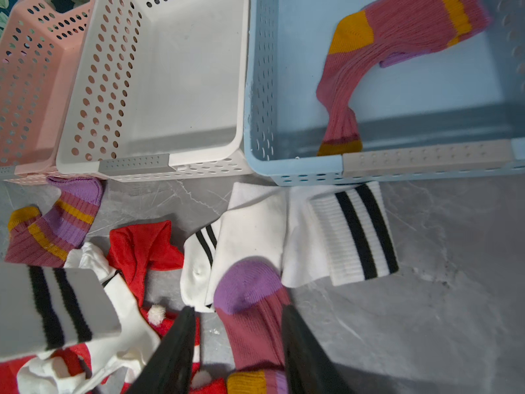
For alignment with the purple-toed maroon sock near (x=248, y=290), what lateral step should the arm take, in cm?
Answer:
That's 1.4 cm to the right.
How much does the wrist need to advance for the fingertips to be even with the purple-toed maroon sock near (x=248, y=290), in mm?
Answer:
83 mm.
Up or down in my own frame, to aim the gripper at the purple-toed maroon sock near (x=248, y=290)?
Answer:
Go down.
